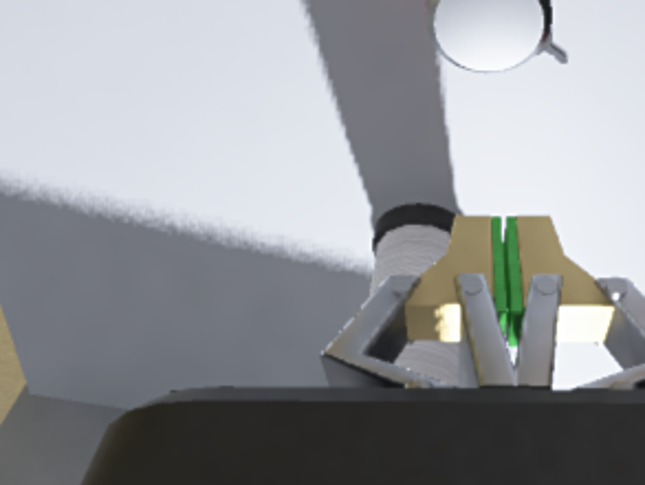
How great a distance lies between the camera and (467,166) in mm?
451

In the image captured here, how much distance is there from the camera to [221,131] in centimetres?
47.6

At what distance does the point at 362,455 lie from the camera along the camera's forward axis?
0.088 m

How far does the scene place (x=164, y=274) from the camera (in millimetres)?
660

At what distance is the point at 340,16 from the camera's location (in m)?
0.366

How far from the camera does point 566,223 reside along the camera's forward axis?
482mm
